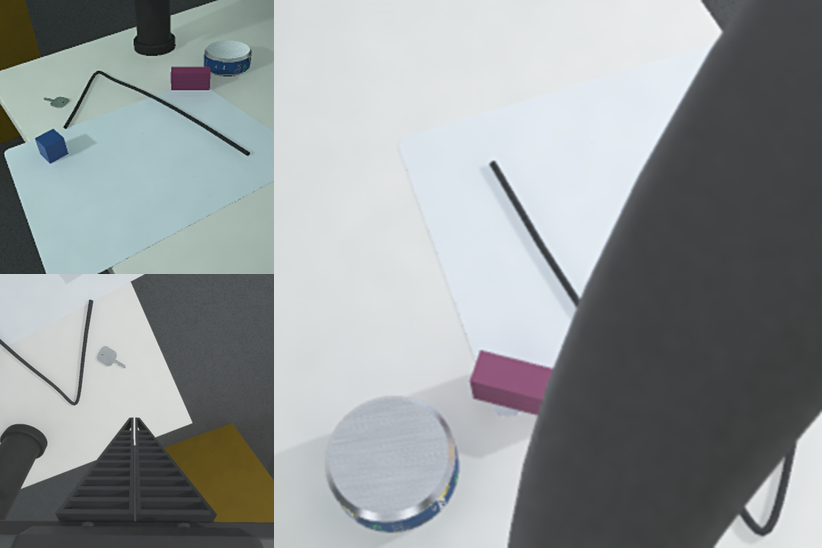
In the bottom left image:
[INFO] further back: the surface at <185, 381> or the surface at <156, 381>: the surface at <185, 381>
[INFO] further back: the surface at <25, 347> or the surface at <256, 437>: the surface at <256, 437>
[INFO] further back: the key @ <109, 357> or the surface at <262, 430>: the surface at <262, 430>
[INFO] further back: the surface at <30, 472> or the surface at <146, 336>: the surface at <30, 472>
